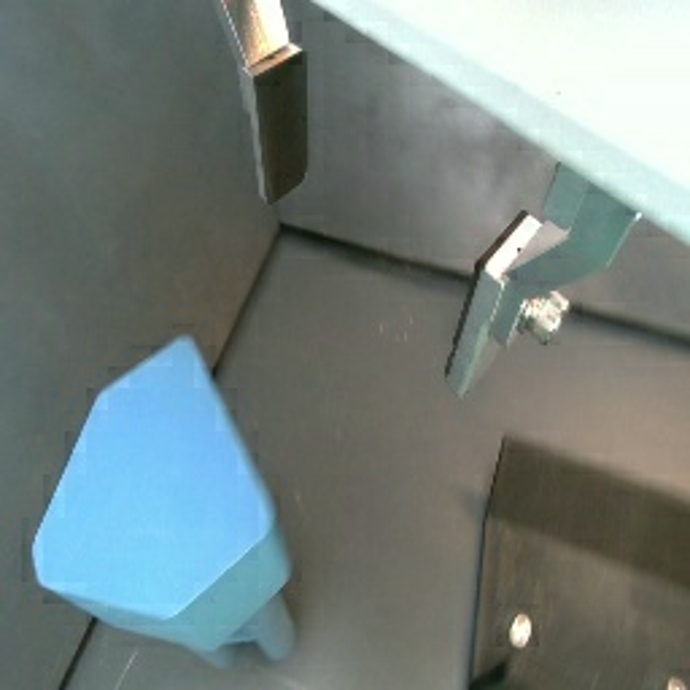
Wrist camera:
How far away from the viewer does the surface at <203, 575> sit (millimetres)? 111 mm
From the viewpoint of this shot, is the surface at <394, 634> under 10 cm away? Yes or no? no
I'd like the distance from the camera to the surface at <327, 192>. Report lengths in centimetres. 37.3 cm
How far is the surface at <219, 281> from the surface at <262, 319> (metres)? 0.041 m
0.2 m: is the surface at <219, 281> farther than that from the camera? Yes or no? yes
